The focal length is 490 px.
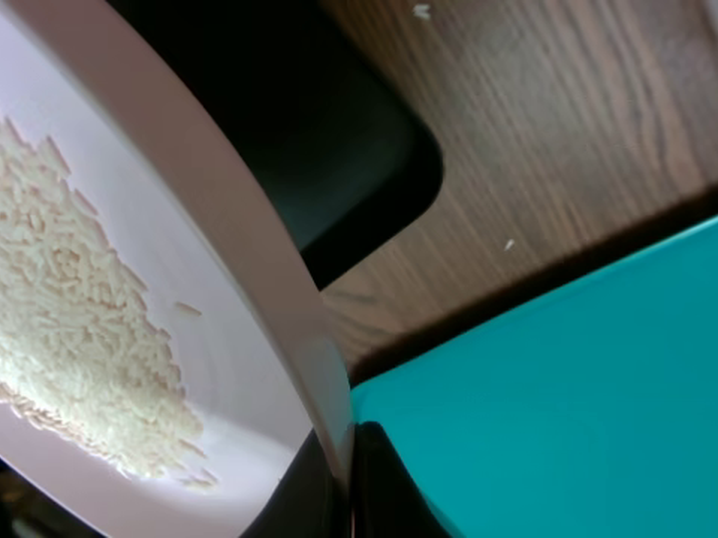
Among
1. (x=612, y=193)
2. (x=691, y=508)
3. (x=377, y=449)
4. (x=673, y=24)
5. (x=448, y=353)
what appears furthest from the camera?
(x=691, y=508)

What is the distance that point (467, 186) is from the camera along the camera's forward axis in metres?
0.230

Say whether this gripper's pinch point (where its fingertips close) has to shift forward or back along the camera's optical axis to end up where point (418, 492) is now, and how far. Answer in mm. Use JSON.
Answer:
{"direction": "back", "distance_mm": 30}

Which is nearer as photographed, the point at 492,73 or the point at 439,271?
the point at 492,73

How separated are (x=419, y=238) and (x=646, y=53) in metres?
0.122

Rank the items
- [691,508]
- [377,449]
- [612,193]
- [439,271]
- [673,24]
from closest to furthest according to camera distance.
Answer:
[377,449]
[673,24]
[612,193]
[439,271]
[691,508]

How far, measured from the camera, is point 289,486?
6.6cm

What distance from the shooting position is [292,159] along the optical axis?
0.755 feet

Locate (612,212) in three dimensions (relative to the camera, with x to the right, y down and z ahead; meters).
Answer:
(0.119, -0.026, 0.230)

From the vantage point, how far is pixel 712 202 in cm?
22.4

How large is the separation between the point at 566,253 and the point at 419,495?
20.6cm

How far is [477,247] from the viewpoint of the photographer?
0.246 metres

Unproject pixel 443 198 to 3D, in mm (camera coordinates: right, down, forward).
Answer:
(40, -34, 235)

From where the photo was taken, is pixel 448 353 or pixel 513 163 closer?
pixel 513 163

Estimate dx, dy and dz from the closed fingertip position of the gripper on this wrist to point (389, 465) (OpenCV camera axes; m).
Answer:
(0.008, -0.005, -0.022)

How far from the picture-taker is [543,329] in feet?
0.874

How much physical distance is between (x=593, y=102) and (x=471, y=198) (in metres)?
0.064

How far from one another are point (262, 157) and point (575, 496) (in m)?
0.306

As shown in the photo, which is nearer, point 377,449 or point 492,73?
point 377,449

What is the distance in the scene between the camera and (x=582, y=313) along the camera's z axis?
258mm

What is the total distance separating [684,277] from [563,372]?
8.1 centimetres

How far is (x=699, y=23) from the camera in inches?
7.39

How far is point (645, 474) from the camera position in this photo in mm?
318

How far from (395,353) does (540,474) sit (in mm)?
140

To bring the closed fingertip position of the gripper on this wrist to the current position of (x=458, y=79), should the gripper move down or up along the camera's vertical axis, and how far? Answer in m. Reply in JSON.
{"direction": "up", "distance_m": 0.114}

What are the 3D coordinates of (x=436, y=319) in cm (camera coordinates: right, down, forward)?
(4.3, 2.8, 27.2)

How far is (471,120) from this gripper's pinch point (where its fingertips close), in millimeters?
164
